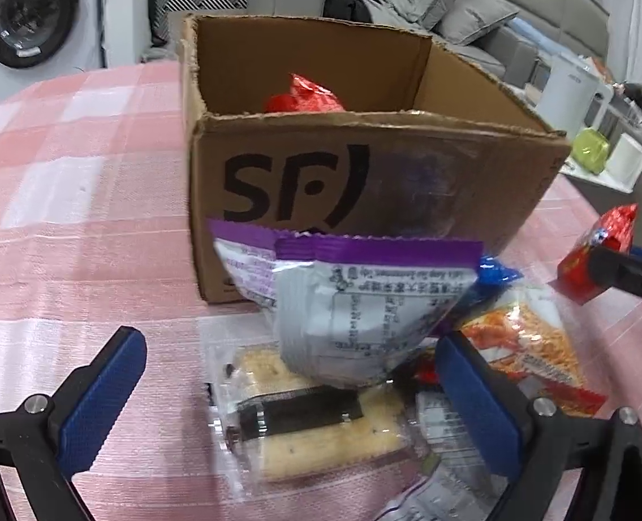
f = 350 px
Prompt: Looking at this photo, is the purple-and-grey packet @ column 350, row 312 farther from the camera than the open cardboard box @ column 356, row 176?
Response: no

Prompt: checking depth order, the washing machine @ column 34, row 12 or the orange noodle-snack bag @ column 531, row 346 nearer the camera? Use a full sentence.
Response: When the washing machine @ column 34, row 12 and the orange noodle-snack bag @ column 531, row 346 are compared by distance to the camera, the closer is the orange noodle-snack bag.

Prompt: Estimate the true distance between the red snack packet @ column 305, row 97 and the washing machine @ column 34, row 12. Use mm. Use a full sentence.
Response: The distance separating the red snack packet @ column 305, row 97 and the washing machine @ column 34, row 12 is roughly 1735 millimetres.

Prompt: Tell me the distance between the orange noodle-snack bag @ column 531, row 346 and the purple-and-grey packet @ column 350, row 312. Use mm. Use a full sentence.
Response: The purple-and-grey packet @ column 350, row 312 lies at a distance from the orange noodle-snack bag @ column 531, row 346 of about 65 millimetres.

